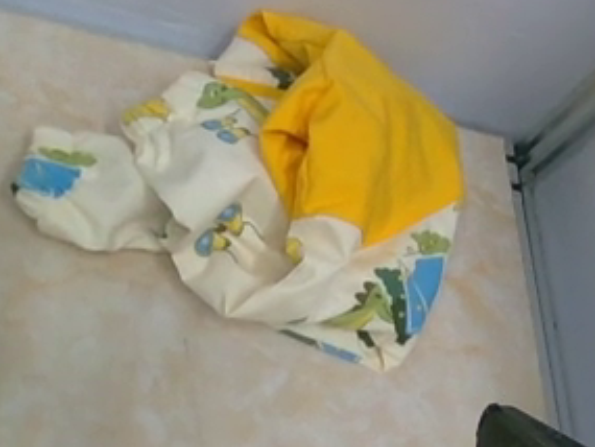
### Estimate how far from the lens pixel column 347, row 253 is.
Somewhere near 492 mm.

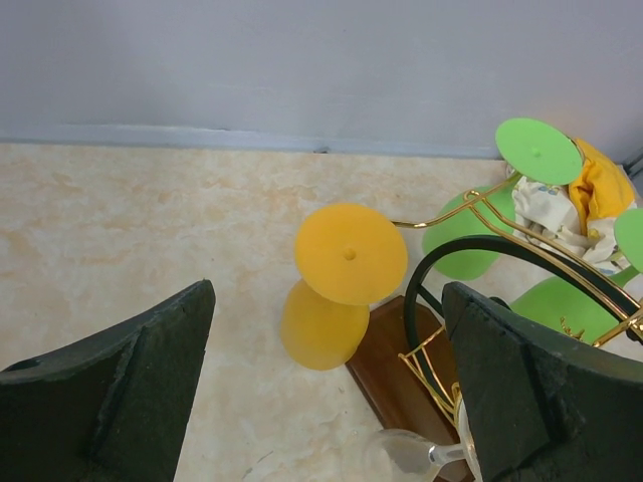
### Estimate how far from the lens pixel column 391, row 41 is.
Somewhere near 513 mm.

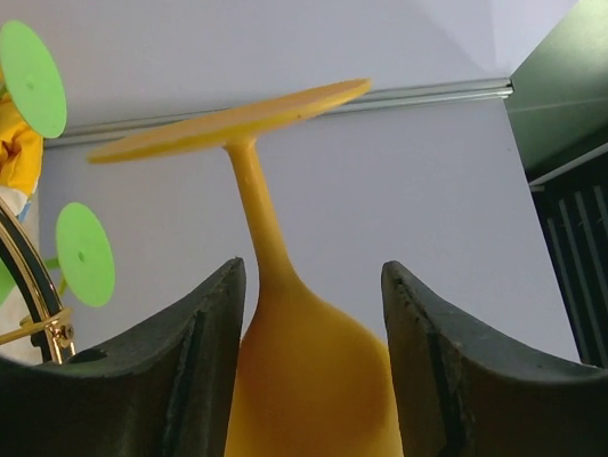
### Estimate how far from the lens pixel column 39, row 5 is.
Somewhere near 541 mm.

